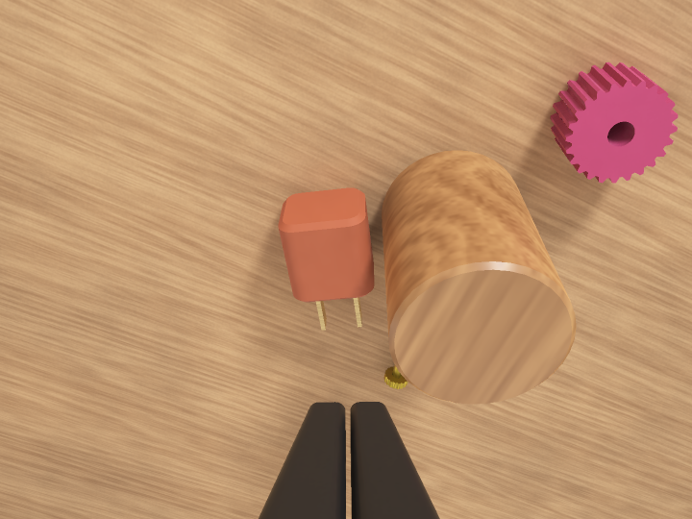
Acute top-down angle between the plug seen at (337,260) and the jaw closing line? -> About 83°.
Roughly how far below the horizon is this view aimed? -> About 57°.
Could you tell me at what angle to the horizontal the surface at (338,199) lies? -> About 90°.
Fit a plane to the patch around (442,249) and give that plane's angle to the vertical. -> About 0°.
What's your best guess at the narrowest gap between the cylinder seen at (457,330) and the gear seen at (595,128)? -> About 1.7 cm.
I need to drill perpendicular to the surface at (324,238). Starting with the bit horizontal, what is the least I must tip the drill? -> About 90°.
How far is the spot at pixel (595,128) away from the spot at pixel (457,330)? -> About 7.1 cm.
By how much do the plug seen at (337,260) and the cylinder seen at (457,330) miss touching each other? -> About 0.4 cm.
